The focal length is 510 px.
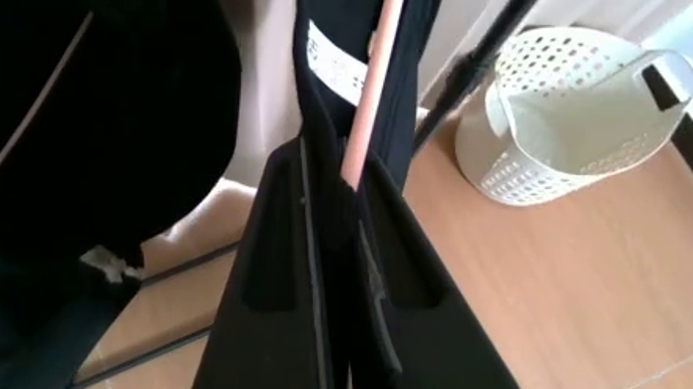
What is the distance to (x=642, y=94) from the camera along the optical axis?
130.1cm

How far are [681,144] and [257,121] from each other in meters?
1.36

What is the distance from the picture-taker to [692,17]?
4.702ft

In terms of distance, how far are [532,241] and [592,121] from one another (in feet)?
1.18

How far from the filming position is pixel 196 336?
120.5 cm

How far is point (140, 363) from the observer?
1172 mm

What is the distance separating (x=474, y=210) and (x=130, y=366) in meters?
0.99

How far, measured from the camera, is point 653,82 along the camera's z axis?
128.3 cm

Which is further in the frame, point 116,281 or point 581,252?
point 581,252

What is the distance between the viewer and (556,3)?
115.2cm

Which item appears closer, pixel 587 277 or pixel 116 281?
pixel 116 281

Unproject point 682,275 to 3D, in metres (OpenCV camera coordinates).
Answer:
(0.911, 0.220, 1.505)

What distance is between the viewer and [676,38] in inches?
59.03

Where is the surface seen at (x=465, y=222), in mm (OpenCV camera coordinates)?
(322, 76, 1454)

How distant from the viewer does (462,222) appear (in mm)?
1452

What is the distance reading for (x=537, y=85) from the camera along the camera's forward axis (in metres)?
1.50

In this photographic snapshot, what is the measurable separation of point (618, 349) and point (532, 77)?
2.461 ft

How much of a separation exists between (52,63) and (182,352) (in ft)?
3.39

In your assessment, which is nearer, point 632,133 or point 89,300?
point 89,300

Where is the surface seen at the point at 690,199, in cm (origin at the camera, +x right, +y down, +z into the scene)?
(98.9, 1.1, 159.3)

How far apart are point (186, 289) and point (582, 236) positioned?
1.09 m
